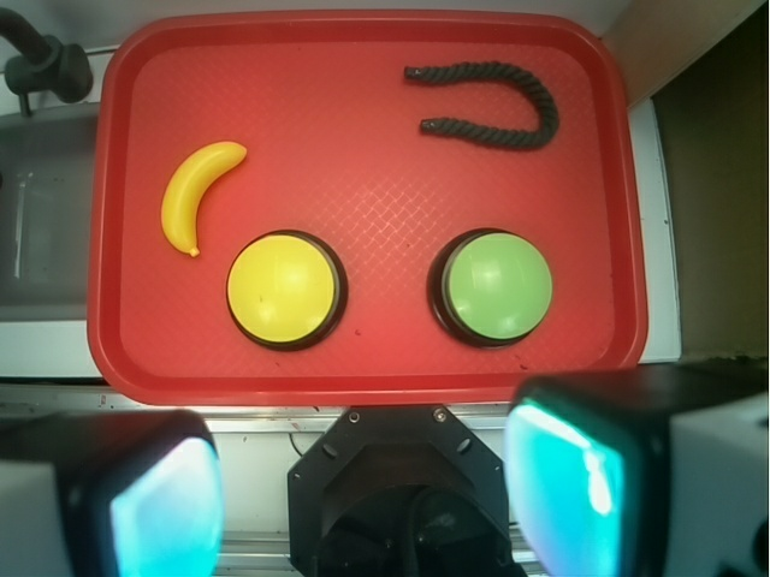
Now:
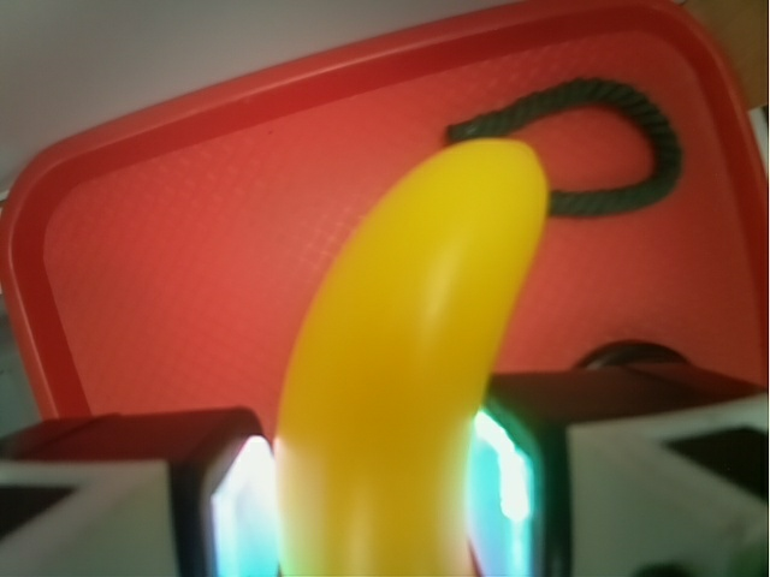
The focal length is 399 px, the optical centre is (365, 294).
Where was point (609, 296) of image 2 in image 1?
[489, 200]
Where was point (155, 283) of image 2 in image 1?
[197, 116]
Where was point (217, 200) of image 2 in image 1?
[253, 78]
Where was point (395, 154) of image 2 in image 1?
[370, 79]
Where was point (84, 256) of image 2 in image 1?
[158, 91]
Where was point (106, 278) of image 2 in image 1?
[167, 106]
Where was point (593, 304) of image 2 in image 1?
[477, 202]
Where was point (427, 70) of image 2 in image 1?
[403, 37]
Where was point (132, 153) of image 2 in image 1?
[212, 38]
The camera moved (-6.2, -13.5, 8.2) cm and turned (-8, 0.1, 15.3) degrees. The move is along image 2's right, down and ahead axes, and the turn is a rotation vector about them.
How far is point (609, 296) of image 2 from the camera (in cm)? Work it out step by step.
Match in image 1: (489, 200)
Lens distortion: small
Without the rotation = (489, 200) rotated by (8, -0.1, -15.3) degrees = (456, 108)
Parallax in y = 108 - 296 = -188 px
Pixels from centre = 108 - 294 = -186 px
Depth = (focal length * move down - pixels from centre * move ahead) / parallax = (399 * (-13.5) - (-186) * 8.2) / (-188) = (-5386.5 - (-1525.2)) / (-188) = -3861.3 / (-188) = 20.5 cm
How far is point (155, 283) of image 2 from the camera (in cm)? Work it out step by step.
Match in image 1: (197, 116)
Lens distortion: small
Without the rotation = (197, 116) rotated by (8, -0.1, -15.3) degrees = (133, 101)
Parallax in y = 101 - 283 = -182 px
Pixels from centre = 101 - 294 = -193 px
Depth = (focal length * move down - pixels from centre * move ahead) / parallax = (399 * (-13.5) - (-193) * 8.2) / (-182) = (-5386.5 - (-1582.6)) / (-182) = -3803.9 / (-182) = 20.9 cm
